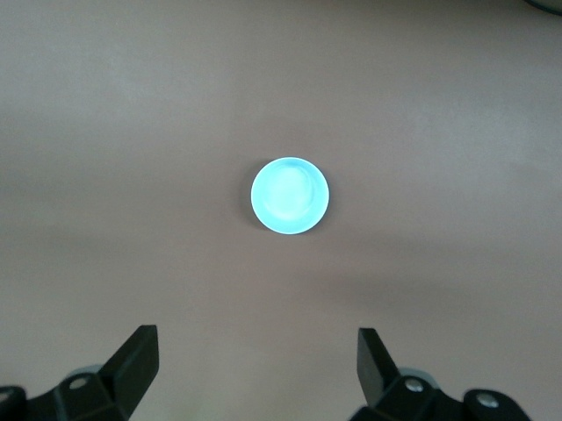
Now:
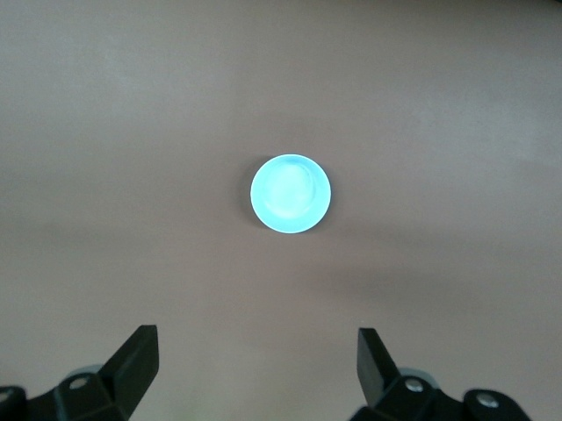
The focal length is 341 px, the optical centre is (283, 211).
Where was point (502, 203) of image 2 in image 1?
[497, 205]
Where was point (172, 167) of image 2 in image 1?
[174, 169]
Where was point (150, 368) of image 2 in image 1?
on the gripper
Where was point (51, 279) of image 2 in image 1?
[54, 280]
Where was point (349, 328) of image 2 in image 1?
[347, 330]
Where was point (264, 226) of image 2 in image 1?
[264, 227]
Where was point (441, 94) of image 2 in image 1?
[435, 99]
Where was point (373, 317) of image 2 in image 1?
[372, 320]
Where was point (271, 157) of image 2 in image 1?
[271, 160]
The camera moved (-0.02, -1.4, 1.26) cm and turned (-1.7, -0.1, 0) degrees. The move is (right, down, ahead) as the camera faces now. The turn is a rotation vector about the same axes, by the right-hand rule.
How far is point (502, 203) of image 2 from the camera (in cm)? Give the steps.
Same point in image 1: (497, 205)
Lens distortion: small
Corrected for the turn = (497, 205) rotated by (1.7, 0.1, 0) degrees = (498, 195)
Disparity in y = 195 - 203 = -8 px, too small to triangulate
Depth ≈ 56.6 cm
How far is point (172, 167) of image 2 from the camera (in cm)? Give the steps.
Same point in image 1: (174, 169)
Lens distortion: small
Corrected for the turn = (174, 169) rotated by (1.7, 0.1, 0) degrees = (174, 159)
Disparity in y = 159 - 167 = -8 px, too small to triangulate
Depth ≈ 53.7 cm
